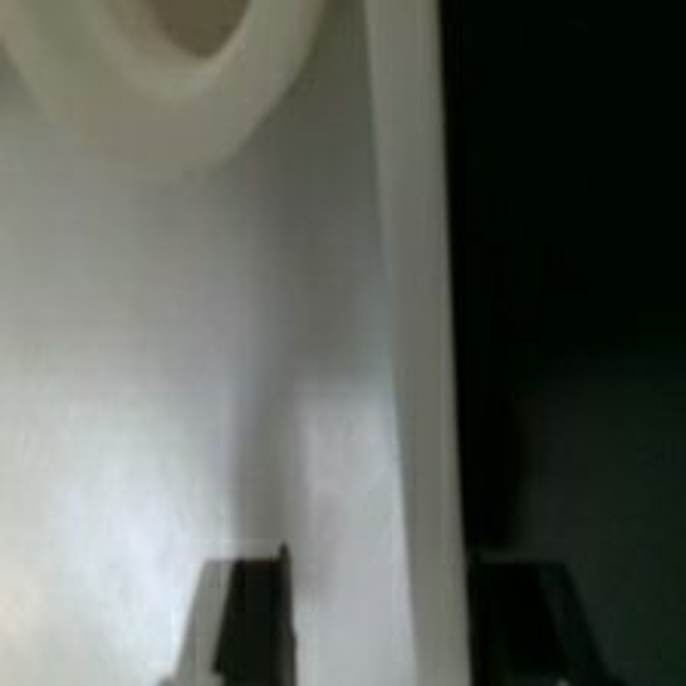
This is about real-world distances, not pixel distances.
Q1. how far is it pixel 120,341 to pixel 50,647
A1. 0.043 metres

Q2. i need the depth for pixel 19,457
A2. 0.088 metres

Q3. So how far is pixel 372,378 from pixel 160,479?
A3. 0.040 metres

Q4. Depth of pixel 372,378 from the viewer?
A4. 0.083 metres

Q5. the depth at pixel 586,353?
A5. 0.082 metres

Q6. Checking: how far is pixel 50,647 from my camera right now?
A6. 0.097 metres

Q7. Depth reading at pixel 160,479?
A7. 0.088 metres

